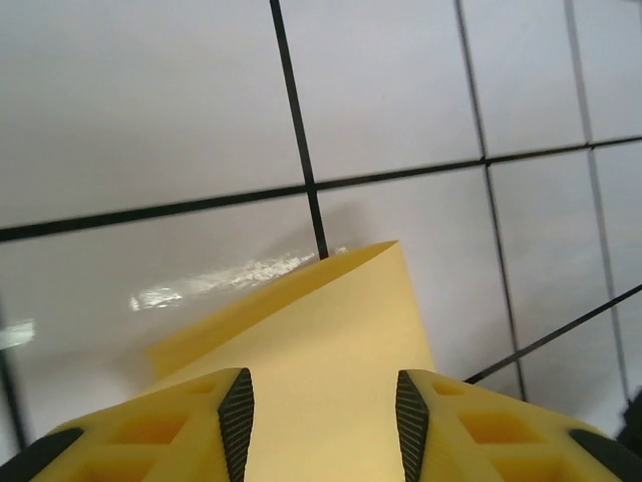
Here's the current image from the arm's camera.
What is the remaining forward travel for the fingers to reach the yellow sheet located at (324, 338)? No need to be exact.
4 centimetres
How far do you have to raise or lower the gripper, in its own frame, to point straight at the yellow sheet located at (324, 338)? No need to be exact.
Down 2 centimetres
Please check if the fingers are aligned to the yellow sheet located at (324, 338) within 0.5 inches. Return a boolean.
False
